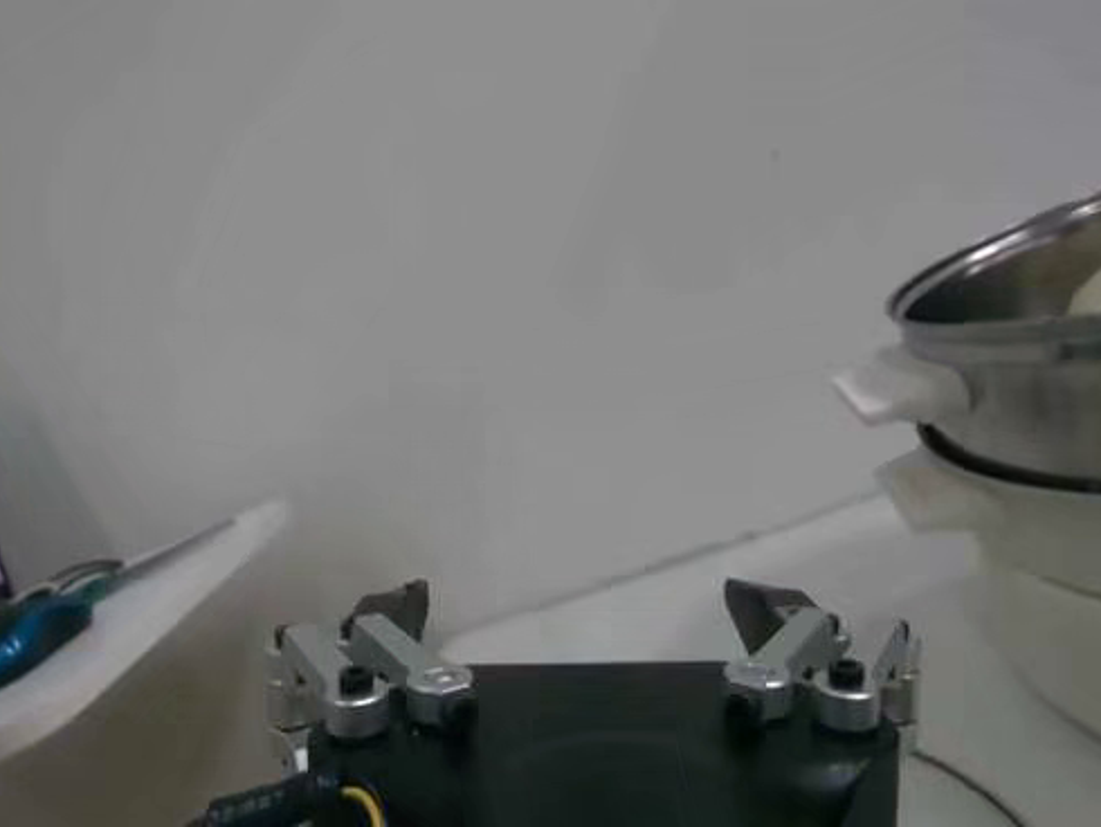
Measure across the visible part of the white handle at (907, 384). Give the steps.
True size ≈ 6.2 cm
Opposite edges: (837, 387), (962, 382)
Apparent size = √((962 - 837)² + (387 - 382)²) = 125 px
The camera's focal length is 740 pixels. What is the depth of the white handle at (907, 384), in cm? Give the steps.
Depth = focal length · true size / apparent size = 740 · 6.2 / 125 = 36.7 cm
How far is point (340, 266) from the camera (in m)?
0.683
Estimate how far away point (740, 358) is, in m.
0.671
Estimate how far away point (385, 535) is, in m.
0.739
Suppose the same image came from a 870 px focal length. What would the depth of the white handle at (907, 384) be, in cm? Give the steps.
Depth = focal length · true size / apparent size = 870 · 6.2 / 125 = 43.2 cm
